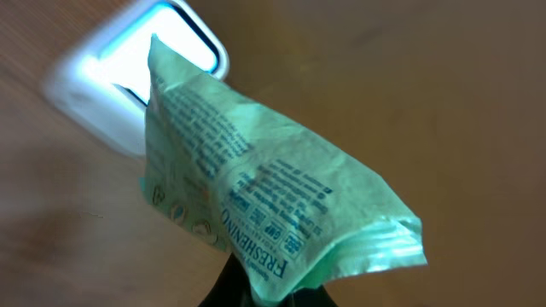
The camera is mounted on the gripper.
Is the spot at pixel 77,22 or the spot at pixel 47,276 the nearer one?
The spot at pixel 47,276
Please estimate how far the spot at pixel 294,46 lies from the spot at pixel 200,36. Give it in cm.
10.4 cm
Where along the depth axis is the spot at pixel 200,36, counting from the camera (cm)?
24.1 cm
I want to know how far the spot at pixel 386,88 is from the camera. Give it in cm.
28.5 cm
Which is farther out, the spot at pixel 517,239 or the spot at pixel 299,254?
The spot at pixel 517,239
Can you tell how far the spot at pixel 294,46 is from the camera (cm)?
29.6 cm
